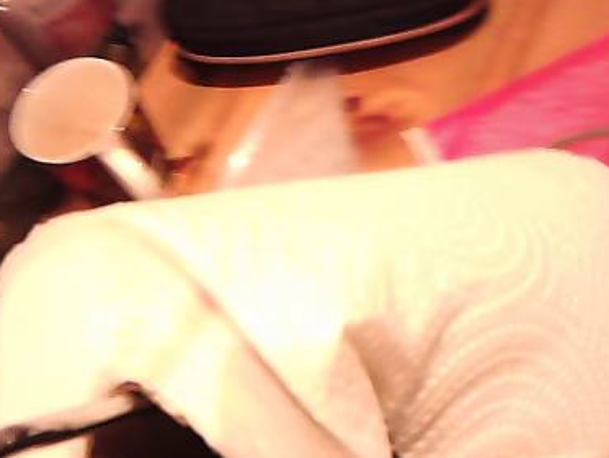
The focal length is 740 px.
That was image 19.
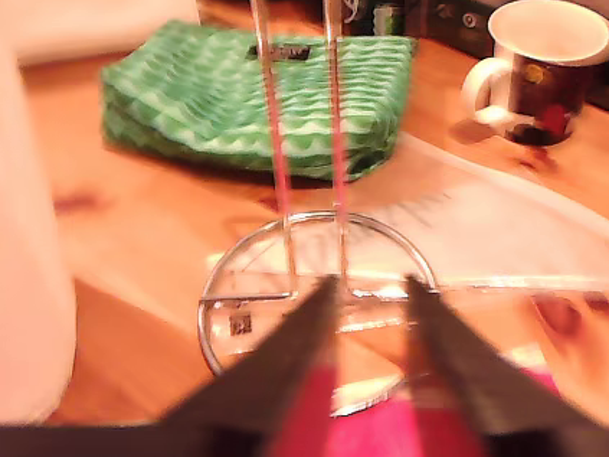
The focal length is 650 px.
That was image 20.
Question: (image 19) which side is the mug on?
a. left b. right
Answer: a

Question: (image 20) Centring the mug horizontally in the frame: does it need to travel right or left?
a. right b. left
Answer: b

